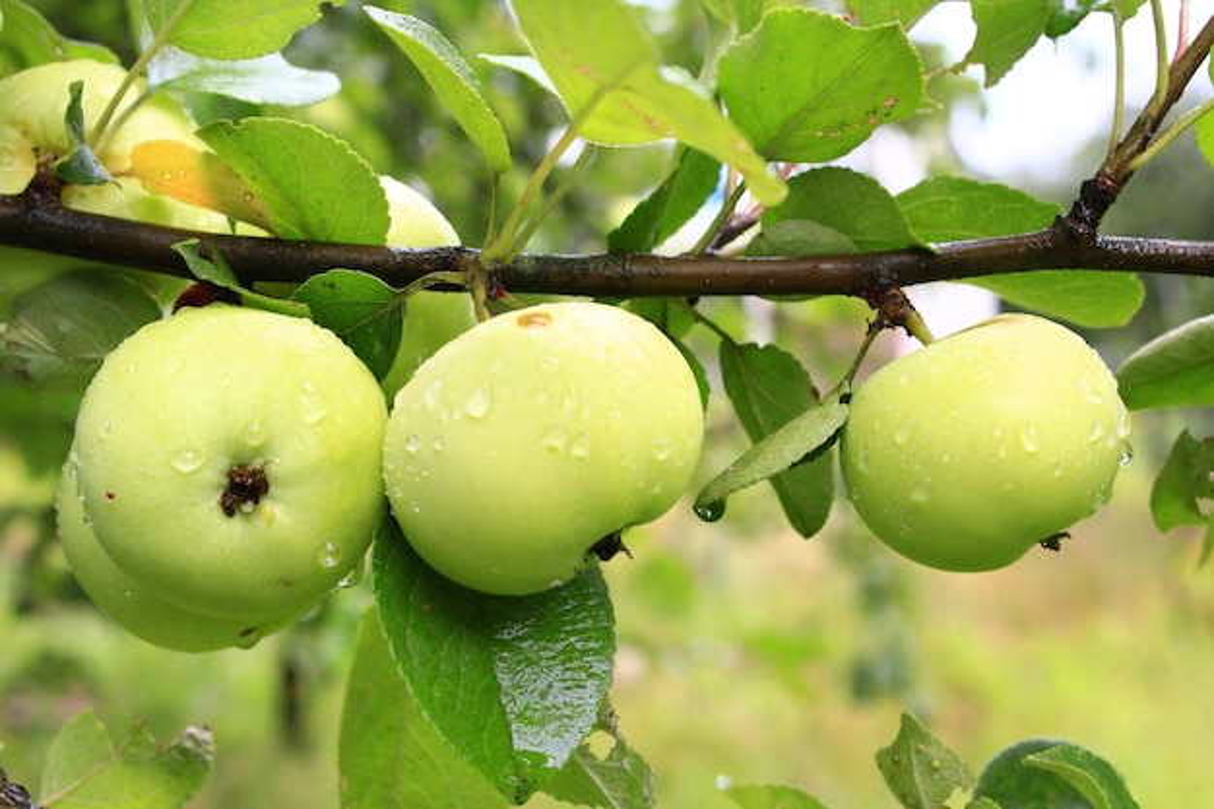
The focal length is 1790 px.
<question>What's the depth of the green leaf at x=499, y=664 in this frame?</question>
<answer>15.3 inches</answer>
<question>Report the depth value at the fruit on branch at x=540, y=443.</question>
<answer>14.3 inches</answer>
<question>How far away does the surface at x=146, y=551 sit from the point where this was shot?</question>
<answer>14.8 inches</answer>
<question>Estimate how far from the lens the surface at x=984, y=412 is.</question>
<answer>15.2 inches</answer>
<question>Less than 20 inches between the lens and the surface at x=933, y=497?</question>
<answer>yep</answer>
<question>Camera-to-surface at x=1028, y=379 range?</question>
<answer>15.4 inches</answer>
